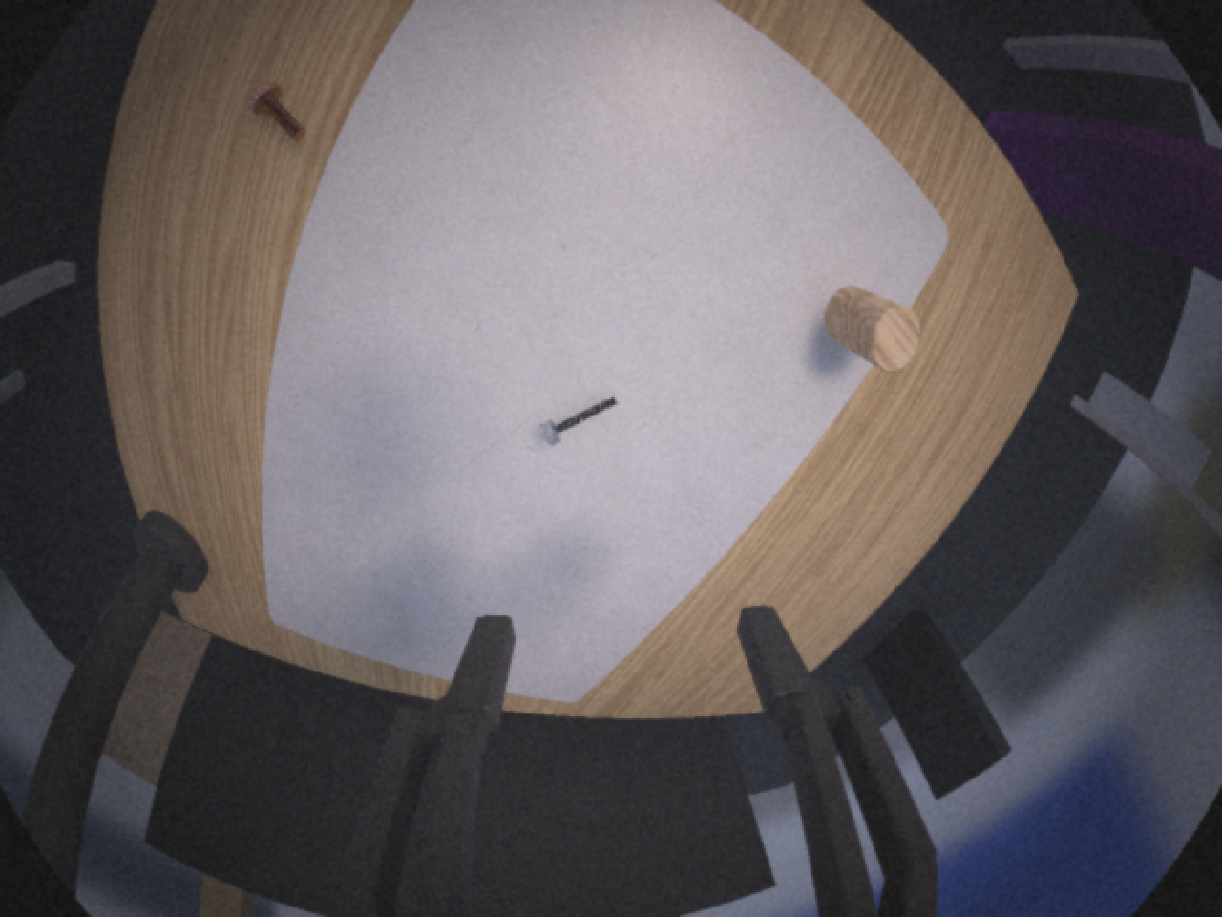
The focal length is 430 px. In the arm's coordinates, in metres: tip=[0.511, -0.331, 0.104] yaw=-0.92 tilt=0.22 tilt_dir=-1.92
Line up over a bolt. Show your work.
Bolt: pixel (573, 419)
Going straight down, the gripper lands at: (586, 424)
Offset right in the picture ~ -0.008 m
Offset up in the picture ~ 0.009 m
Picture right, in the arm's axes = (cos(yaw), sin(yaw)) = (cos(-0.92), sin(-0.92)) = (0.606, -0.796)
Picture up, in the arm's axes = (-sin(yaw), cos(yaw)) = (0.796, 0.606)
Move = offset right * picture right + offset up * picture up = -0.008 * (0.606, -0.796) + 0.009 * (0.796, 0.606) = (0.002, 0.012) m
Target = tip + move = (0.511, -0.331) + (0.002, 0.012) = (0.513, -0.319) m
Length of the move = sqrt(0.002**2 + 0.012**2) = 0.012 m
Already lined up (within 0.02 m)? 0.012 < 0.02, so yes
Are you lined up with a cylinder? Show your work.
Cylinder: pixel (873, 327)
Going straight down, the gripper lands at: (586, 424)
Offset right in the picture ~ 0.150 m
Offset up in the picture ~ 0.073 m
Picture right, in the arm's axes = (cos(yaw), sin(yaw)) = (cos(-0.92), sin(-0.92)) = (0.606, -0.796)
Picture up, in the arm's axes = (-sin(yaw), cos(yaw)) = (0.796, 0.606)
Move = offset right * picture right + offset up * picture up = 0.150 * (0.606, -0.796) + 0.073 * (0.796, 0.606) = (0.149, -0.075) m
Target = tip + move = (0.511, -0.331) + (0.149, -0.075) = (0.660, -0.406) m
Length of the move = sqrt(0.149**2 + (-0.075)**2) = 0.167 m
Lined up (within 0.02 m)? 0.167 >= 0.02, so no
